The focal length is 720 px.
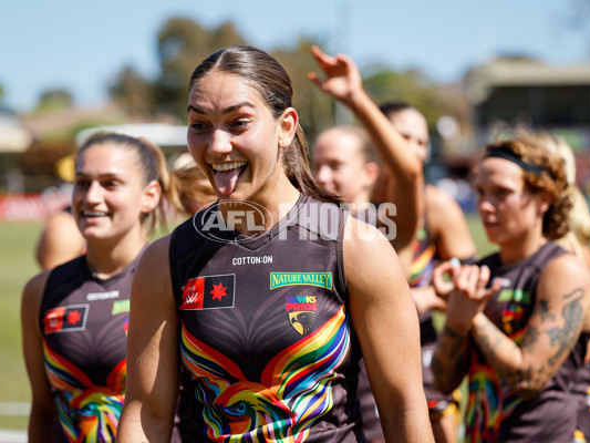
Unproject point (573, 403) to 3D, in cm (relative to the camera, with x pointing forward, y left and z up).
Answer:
(312, -122, -80)

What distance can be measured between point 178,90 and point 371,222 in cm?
7663

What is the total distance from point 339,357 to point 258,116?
0.77 meters

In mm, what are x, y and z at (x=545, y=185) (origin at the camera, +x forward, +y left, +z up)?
(3290, -1152, 166)

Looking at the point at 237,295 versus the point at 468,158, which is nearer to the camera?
the point at 237,295

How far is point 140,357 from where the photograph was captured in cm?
225

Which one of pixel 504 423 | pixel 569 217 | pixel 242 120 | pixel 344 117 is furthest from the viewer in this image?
pixel 344 117

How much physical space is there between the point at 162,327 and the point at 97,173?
48.4 inches

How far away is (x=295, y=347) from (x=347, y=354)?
183 millimetres

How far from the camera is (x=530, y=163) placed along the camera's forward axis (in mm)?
3318

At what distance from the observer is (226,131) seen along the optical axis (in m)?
2.14

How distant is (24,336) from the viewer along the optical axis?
314 centimetres

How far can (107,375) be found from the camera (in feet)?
9.73

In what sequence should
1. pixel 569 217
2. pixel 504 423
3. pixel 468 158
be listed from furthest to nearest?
pixel 468 158 > pixel 569 217 > pixel 504 423

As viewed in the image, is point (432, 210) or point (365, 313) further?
point (432, 210)

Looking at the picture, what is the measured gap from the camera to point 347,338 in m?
2.20

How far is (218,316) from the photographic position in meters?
2.16

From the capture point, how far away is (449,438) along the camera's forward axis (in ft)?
13.7

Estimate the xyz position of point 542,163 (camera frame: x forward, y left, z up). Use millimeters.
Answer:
(3325, -1154, 271)

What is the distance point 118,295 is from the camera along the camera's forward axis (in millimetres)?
3150

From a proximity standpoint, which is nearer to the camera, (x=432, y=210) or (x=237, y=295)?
(x=237, y=295)

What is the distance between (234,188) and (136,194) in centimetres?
128

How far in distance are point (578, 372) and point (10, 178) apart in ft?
182
